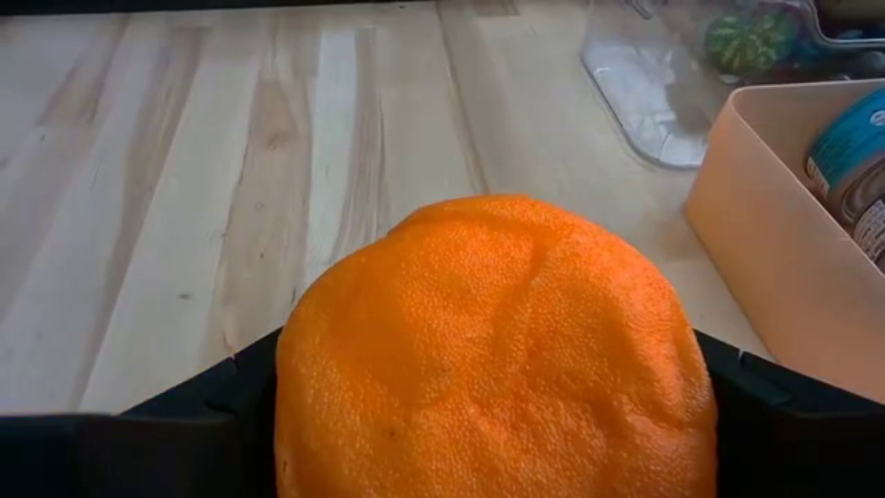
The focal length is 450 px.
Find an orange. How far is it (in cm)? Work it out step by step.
Pixel: (492, 372)
Edge pixels: (278, 346), (697, 346)
Size in the image = 697 − 278 = 419 px
Physical size ≈ 6.3 cm
Depth = focal length × physical size / size in the image = 450 × 6.3 / 419 = 6.8 cm
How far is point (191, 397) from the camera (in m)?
0.061
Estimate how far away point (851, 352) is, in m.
0.160
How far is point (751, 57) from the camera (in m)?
0.314
